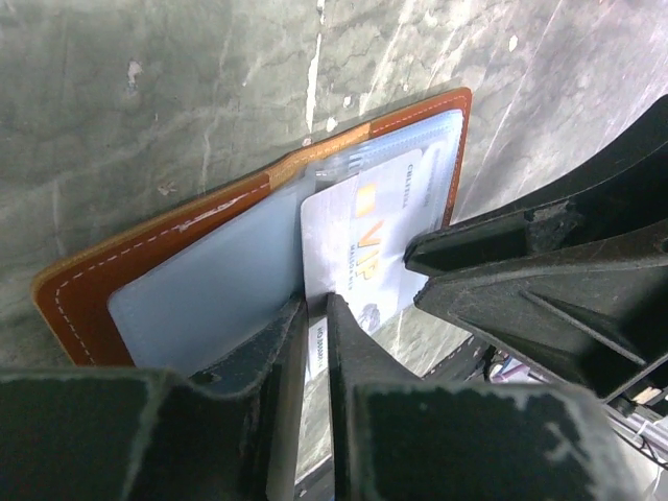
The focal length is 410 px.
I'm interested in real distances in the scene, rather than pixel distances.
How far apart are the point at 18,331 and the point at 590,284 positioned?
0.542 ft

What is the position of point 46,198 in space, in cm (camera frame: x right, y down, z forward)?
(-5.6, -1.1, 8.0)

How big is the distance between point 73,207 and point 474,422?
86 millimetres

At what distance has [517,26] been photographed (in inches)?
6.91

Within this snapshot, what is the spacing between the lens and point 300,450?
214mm

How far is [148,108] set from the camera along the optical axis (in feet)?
0.28

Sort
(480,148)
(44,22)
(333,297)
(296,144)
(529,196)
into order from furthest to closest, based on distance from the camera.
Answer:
(480,148) → (529,196) → (333,297) → (296,144) → (44,22)

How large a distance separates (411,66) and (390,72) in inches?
0.44

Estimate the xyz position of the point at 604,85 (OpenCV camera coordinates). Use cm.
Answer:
(20.4, -12.6, 30.4)

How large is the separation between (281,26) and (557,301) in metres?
0.13

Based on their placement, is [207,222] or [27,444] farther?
[207,222]

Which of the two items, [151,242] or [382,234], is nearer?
[151,242]

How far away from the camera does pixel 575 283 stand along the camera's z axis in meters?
0.14

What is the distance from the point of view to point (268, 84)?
103 millimetres

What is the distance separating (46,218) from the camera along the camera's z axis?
8.1 cm

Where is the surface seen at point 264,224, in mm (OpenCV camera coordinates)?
(-19, -8, 115)

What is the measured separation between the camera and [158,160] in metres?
0.09

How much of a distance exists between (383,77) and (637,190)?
0.11 metres

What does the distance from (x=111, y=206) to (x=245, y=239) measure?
3.4 cm

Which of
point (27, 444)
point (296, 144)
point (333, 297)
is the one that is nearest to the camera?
point (27, 444)

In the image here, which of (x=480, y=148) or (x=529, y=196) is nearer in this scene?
(x=529, y=196)

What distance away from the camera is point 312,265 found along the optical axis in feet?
0.44

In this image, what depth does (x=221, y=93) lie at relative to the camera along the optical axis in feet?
0.31
